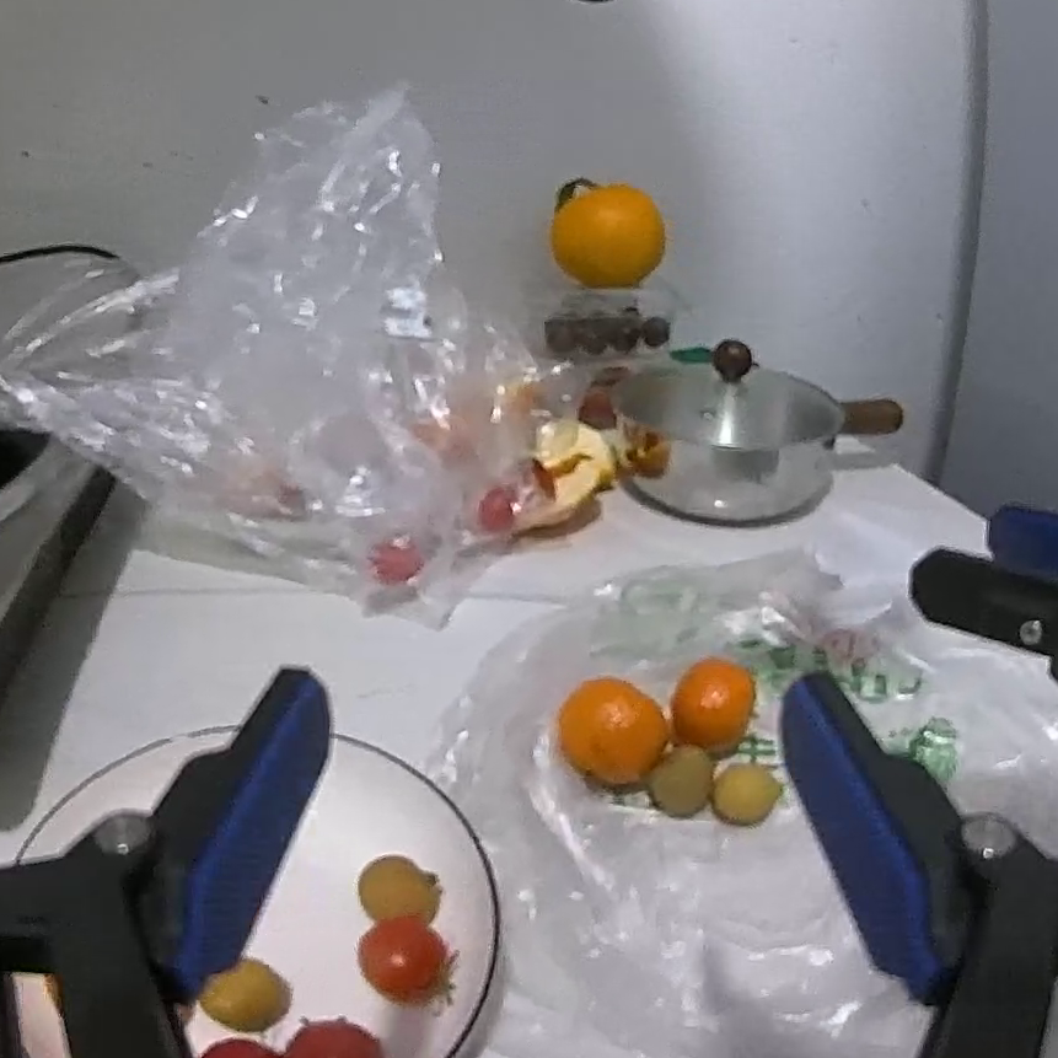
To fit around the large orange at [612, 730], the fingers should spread 4.4 cm.
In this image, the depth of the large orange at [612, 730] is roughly 27.3 cm.
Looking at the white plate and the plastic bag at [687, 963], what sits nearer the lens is the plastic bag.
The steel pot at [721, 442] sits 46.4 cm from the camera.
